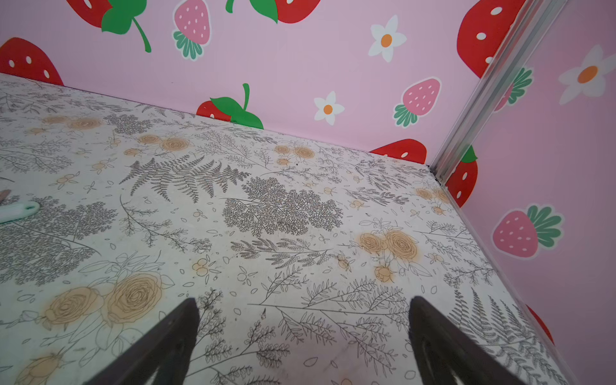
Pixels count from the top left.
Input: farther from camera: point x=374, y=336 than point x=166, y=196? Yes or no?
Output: no
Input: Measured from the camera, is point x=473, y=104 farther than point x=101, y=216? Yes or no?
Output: yes
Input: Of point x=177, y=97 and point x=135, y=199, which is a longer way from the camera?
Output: point x=177, y=97
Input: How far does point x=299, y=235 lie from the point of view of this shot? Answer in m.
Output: 0.254 m
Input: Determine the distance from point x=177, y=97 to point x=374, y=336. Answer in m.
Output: 0.526 m
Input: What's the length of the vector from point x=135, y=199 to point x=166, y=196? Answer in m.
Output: 0.031 m
